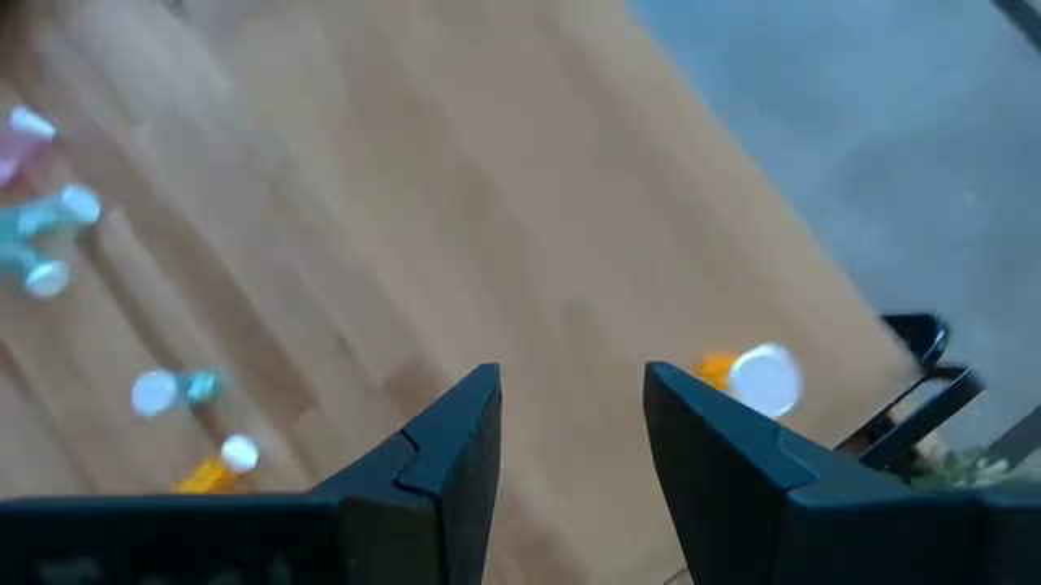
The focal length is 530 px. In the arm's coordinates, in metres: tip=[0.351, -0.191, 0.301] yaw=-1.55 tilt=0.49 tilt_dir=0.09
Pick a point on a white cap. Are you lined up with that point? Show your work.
White cap: at (239, 454)
Spot straight below the gripper: (563, 371)
Gap right in the image ≈ -0.245 m
Gap up in the image ≈ -0.066 m
Image right, in the arm's axes = (cos(yaw), sin(yaw)) = (cos(-1.55), sin(-1.55)) = (0.021, -1.000)
Image up, in the arm's axes = (-sin(yaw), cos(yaw)) = (1.000, 0.021)
Move = gap right × image right + gap up × image up = -0.245 × (0.021, -1.000) + (-0.066) × (1.000, 0.021) = (-0.071, 0.244) m
Goal = tip + move = (0.351, -0.191) + (-0.071, 0.244) = (0.280, 0.053) m
Length of the move = √((-0.071)² + 0.244²) = 0.254 m
Lined up (within 0.02 m)? 0.254 ≥ 0.02, so no
